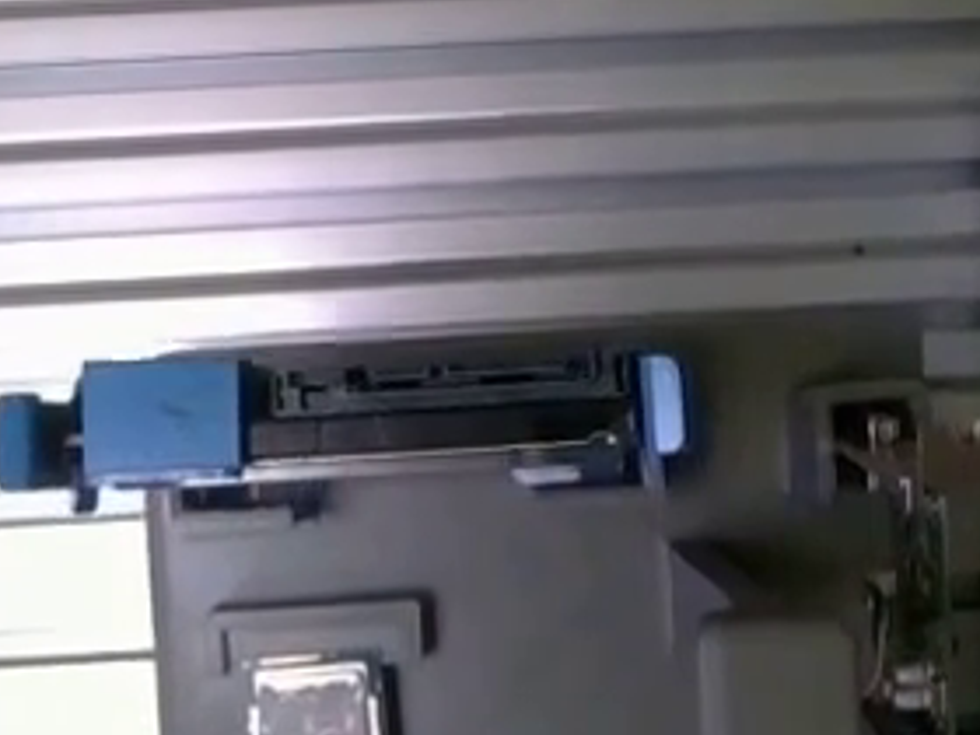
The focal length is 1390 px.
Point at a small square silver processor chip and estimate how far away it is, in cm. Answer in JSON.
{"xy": [316, 712], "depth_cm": 36.9}
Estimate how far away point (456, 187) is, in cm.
38.7
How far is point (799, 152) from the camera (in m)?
0.390
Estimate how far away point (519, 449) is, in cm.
23.6
